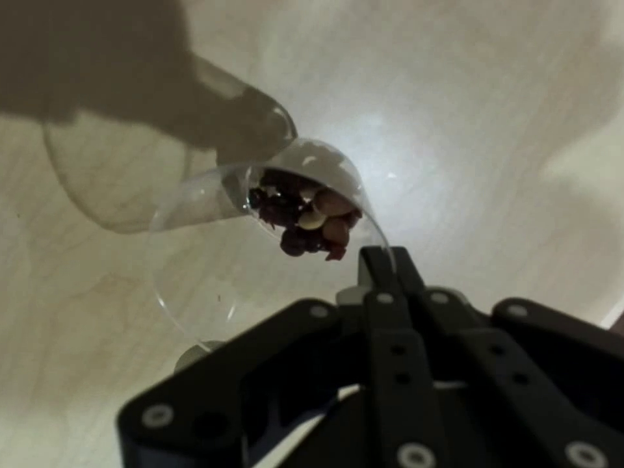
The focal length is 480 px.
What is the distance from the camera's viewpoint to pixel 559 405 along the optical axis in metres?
0.081

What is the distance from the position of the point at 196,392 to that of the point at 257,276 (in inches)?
6.68

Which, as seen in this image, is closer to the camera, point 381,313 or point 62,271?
point 381,313

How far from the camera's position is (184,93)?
0.208m

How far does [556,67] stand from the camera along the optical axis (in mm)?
262

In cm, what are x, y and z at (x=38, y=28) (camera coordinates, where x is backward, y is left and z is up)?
(-18.1, 10.5, 7.9)

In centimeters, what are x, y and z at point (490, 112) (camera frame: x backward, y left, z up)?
(-26.2, -9.7, 6.6)

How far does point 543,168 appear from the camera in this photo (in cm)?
29.1

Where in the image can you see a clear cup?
[335, 159]

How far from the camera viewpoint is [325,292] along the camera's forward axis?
278 mm

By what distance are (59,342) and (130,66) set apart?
0.143 metres

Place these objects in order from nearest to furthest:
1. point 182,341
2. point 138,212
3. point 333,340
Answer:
1. point 333,340
2. point 138,212
3. point 182,341

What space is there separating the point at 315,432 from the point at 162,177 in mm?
165

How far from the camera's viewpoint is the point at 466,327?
4.53 inches

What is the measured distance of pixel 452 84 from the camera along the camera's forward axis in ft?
0.811

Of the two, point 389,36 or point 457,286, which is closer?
point 389,36

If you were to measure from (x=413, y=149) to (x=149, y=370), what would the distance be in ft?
0.622

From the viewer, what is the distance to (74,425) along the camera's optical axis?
26.5cm
